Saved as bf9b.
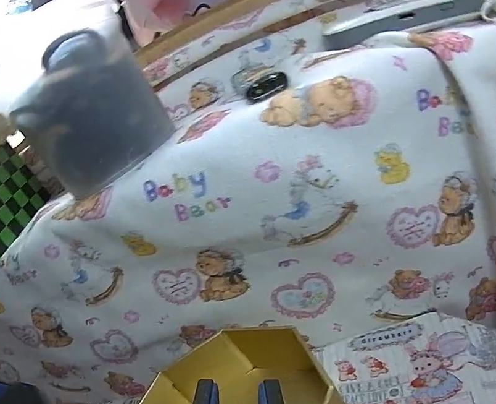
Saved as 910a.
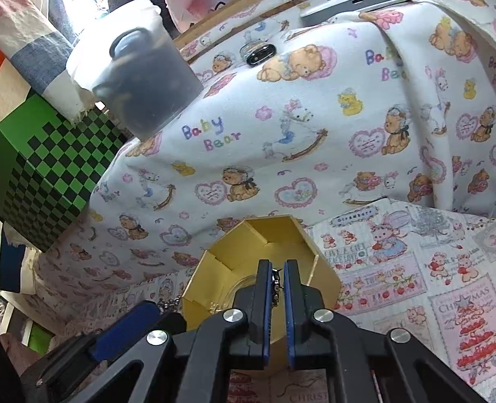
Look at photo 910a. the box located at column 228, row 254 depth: 23.0 centimeters
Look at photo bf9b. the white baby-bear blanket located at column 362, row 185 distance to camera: 16.7 centimeters
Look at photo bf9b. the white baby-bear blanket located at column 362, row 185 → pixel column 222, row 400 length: 15.1 centimeters
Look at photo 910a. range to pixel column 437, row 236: 15.2 centimeters
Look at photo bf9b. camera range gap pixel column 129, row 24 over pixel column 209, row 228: 15.3 centimeters
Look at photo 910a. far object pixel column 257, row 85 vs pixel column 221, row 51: pixel column 221, row 51
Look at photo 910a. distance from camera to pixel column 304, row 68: 13.0 centimeters
